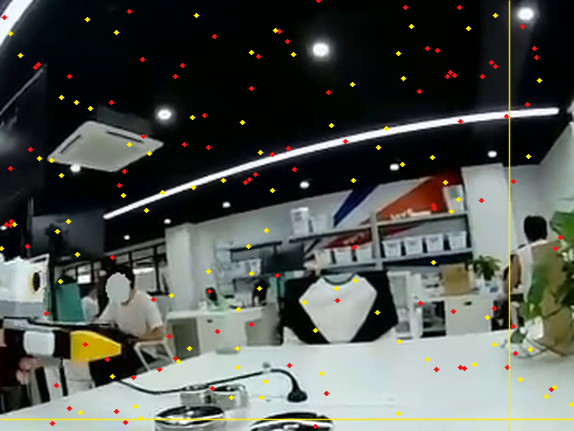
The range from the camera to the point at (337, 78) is 3.18m.
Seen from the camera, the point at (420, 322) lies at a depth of 2.56m.
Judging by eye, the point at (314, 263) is 5.29m from the camera.
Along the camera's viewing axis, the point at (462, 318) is 2.47m out.
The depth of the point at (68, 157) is 3.07m.
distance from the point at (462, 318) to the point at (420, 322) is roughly 0.37m
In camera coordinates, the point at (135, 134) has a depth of 3.05m.
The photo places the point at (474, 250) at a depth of 4.43m.
